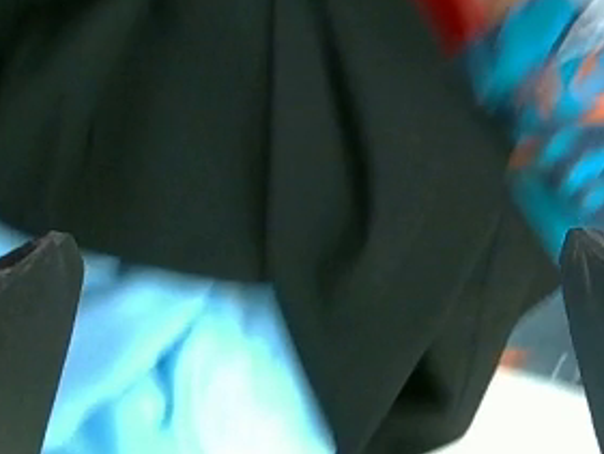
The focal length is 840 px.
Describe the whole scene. A blurry close-up shows a large piece of black fabric hanging in folds, with light blue cloth at the lower left. A multicoloured patch of blue, orange and red is at the upper right, and a white surface is at the lower right. Dark gripper fingers show at the left and right edges.
Taking depth into account, what's the distance between the surface at (392, 328) and the black shorts at (151, 39)? Answer in meters. Round it. Leave out the unit. 0.14
Depth of the black shorts at (151, 39) from the viewer? Answer in meters. Round it. Leave out the unit. 0.32
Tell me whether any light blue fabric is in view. Yes, there is light blue fabric in view.
Distance between the surface at (216, 390) and the surface at (420, 166) please
Answer in meters. Round it. Leave out the unit. 0.12
What distance is the surface at (473, 272) from the camera at? Answer in meters. Round it. Leave out the unit. 0.31
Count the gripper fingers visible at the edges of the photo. Two gripper fingers
